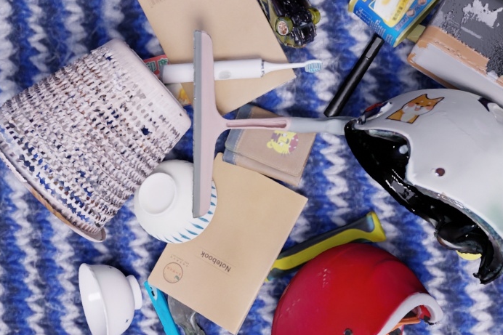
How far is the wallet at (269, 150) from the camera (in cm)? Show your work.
Edges: (230, 130), (307, 159)
Actual size across the line of sight ≈ 11.5 cm
Apparent size = √((307 − 230)² + (159 − 130)²) = 82 px
Focal length ≈ 670 px
Distance = focal length × actual size / apparent size = 670 × 11.5 / 82 = 94.0 cm
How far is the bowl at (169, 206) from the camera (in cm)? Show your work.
Edges: (193, 164), (138, 222)
Actual size across the line of sight ≈ 10.9 cm
Apparent size = √((193 − 138)² + (222 − 164)²) = 80 px
Distance = focal length × actual size / apparent size = 670 × 10.9 / 80 = 91.3 cm
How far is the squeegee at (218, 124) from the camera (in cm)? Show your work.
Edges: (197, 30), (197, 217)
Actual size across the line of sight ≈ 25.2 cm
Apparent size = 217 − 30 = 187 px
Distance = focal length × actual size / apparent size = 670 × 25.2 / 187 = 90.3 cm
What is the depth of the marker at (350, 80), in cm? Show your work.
Edges: (379, 36), (329, 116)
Actual size across the line of sight ≈ 13.1 cm
Apparent size = √((379 − 329)² + (116 − 36)²) = 94 px
Distance = focal length × actual size / apparent size = 670 × 13.1 / 94 = 93.4 cm
